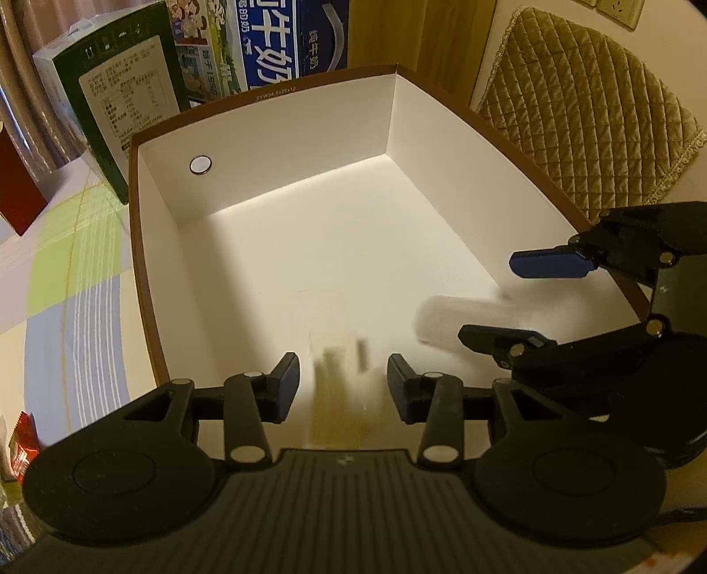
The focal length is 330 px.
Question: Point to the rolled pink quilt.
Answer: not in frame

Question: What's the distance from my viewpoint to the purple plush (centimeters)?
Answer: no purple plush visible

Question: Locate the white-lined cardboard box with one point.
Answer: (274, 207)

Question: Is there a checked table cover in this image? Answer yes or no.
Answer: yes

